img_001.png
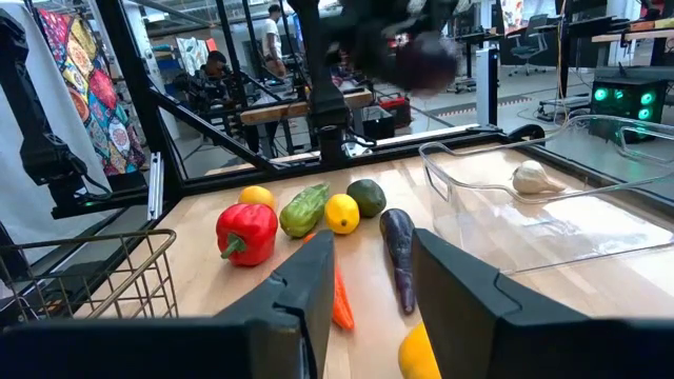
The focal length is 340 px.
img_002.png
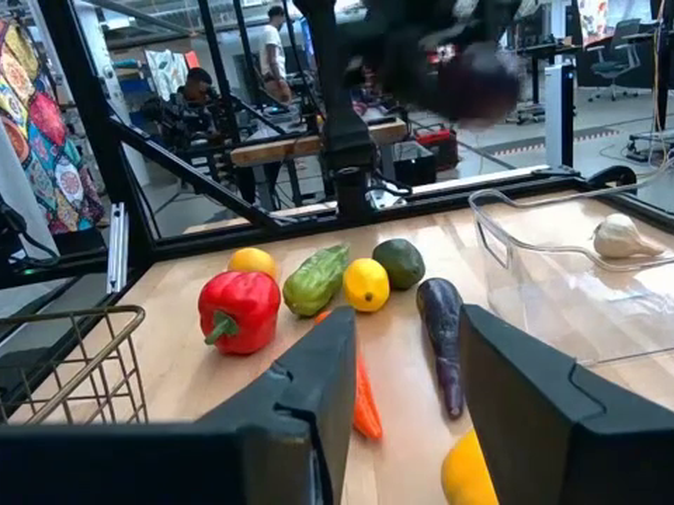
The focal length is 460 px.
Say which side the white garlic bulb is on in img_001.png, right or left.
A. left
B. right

B

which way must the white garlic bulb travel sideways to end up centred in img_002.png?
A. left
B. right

A

